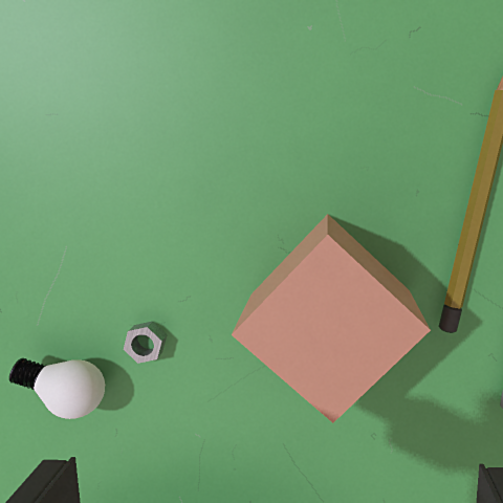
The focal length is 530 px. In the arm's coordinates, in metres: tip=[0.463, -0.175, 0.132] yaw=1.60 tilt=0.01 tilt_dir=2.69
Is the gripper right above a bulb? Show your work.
Bulb: pixel (62, 385)
Going straight down, the gripper lands at: (295, 359)
Offset right in the image ≈ -0.103 m
Offset up in the image ≈ -0.025 m
Image right, in the arm's axes = (cos(yaw), sin(yaw)) = (cos(1.60), sin(1.60)) = (-0.029, 1.000)
Image up, in the arm's axes = (-sin(yaw), cos(yaw)) = (-1.000, -0.029)
Move = offset right × image right + offset up × image up = -0.103 × (-0.029, 1.000) + (-0.025) × (-1.000, -0.029) = (0.028, -0.102) m
Target = tip + move = (0.463, -0.175) + (0.028, -0.102) = (0.491, -0.277) m
Length of the move = √(0.028² + (-0.102)²) = 0.106 m
Lined up (within 0.02 m)? 0.106 ≥ 0.02, so no
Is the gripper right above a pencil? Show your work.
Pencil: pixel (479, 199)
Going straight down, the gripper lands at: (295, 359)
Offset right in the image ≈ 0.077 m
Offset up in the image ≈ 0.055 m
Image right, in the arm's axes = (cos(yaw), sin(yaw)) = (cos(1.60), sin(1.60)) = (-0.029, 1.000)
Image up, in the arm's axes = (-sin(yaw), cos(yaw)) = (-1.000, -0.029)
Move = offset right × image right + offset up × image up = 0.077 × (-0.029, 1.000) + 0.055 × (-1.000, -0.029) = (-0.057, 0.075) m
Target = tip + move = (0.463, -0.175) + (-0.057, 0.075) = (0.406, -0.100) m
Length of the move = √((-0.057)² + 0.075²) = 0.094 m
Lined up (within 0.02 m)? 0.094 ≥ 0.02, so no
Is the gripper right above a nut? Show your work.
Nut: pixel (138, 349)
Going straight down, the gripper lands at: (295, 359)
Offset right in the image ≈ -0.076 m
Offset up in the image ≈ -0.016 m
Image right, in the arm's axes = (cos(yaw), sin(yaw)) = (cos(1.60), sin(1.60)) = (-0.029, 1.000)
Image up, in the arm's axes = (-sin(yaw), cos(yaw)) = (-1.000, -0.029)
Move = offset right × image right + offset up × image up = -0.076 × (-0.029, 1.000) + (-0.016) × (-1.000, -0.029) = (0.018, -0.076) m
Target = tip + move = (0.463, -0.175) + (0.018, -0.076) = (0.481, -0.251) m
Length of the move = √(0.018² + (-0.076)²) = 0.078 m
Lined up (within 0.02 m)? 0.078 ≥ 0.02, so no
